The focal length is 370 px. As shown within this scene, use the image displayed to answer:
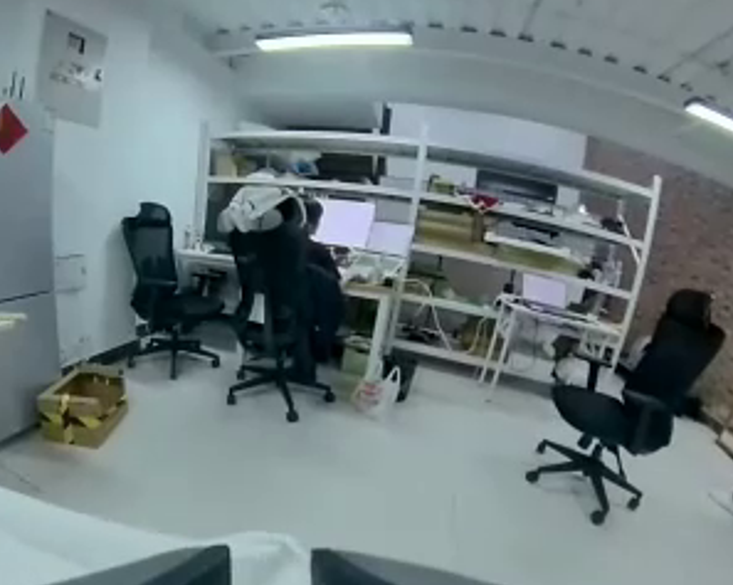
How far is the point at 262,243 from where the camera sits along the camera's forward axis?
5.785 ft

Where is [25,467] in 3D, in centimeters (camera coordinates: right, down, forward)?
(-135.2, 66.3, 96.4)

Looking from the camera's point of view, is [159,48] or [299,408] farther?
[159,48]

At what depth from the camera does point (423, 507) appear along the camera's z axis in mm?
1392

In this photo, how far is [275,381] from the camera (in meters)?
2.078

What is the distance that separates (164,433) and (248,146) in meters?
2.913

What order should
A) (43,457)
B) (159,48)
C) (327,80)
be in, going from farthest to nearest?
(327,80)
(159,48)
(43,457)

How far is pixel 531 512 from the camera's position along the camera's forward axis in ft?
4.860

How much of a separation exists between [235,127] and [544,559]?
4.347m

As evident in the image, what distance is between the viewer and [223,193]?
3464 mm

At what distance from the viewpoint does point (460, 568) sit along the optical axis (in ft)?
3.560

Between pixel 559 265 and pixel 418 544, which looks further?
pixel 559 265

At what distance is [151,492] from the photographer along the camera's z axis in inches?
42.89

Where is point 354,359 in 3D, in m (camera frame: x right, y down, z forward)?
(-0.074, 0.441, 2.469)

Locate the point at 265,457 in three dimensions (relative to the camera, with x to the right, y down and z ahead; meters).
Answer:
(-0.433, 0.735, 1.490)

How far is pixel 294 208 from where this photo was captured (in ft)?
5.773

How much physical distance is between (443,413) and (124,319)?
2.257m

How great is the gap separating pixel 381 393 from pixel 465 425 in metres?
0.598

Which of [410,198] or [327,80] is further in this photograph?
[327,80]

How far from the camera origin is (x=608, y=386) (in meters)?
3.162

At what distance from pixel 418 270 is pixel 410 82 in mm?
1766

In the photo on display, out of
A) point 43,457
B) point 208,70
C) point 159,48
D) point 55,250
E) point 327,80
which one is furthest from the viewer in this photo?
point 327,80

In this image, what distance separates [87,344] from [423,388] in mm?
2318
